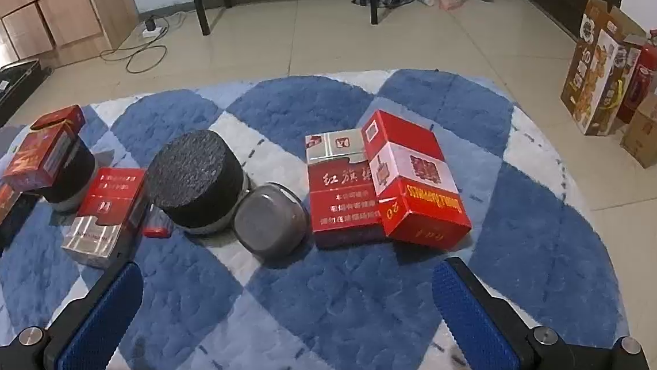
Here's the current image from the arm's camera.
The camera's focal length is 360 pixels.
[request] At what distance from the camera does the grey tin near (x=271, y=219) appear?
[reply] approximately 238 mm
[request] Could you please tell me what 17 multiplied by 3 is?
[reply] It is 51.
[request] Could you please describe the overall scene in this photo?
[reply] Several small boxes and round containers sit on a blue and white quilted mat with a diamond pattern, laid on a tiled floor. The dark tips of a gripper reach in from the bottom edge. Some wooden furniture, a cable and a few larger cartons can be seen in the background.
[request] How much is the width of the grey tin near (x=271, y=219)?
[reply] approximately 51 mm
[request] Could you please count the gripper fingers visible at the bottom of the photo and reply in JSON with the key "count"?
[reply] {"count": 2}
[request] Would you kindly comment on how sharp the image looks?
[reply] The image is a little soft, though the main objects are still easy to make out.
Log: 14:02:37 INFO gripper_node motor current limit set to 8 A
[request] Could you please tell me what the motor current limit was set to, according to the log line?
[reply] 8 A
